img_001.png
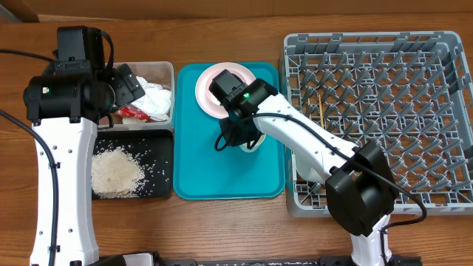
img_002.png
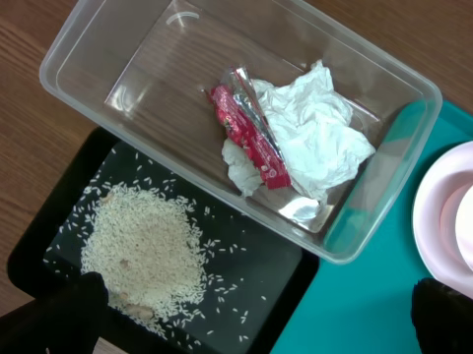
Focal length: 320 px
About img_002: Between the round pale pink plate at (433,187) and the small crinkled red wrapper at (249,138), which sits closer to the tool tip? The small crinkled red wrapper
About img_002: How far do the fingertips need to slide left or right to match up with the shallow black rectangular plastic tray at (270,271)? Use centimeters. 1.0 centimetres to the right
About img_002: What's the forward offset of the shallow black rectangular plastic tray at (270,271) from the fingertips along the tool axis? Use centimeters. 20.8 centimetres
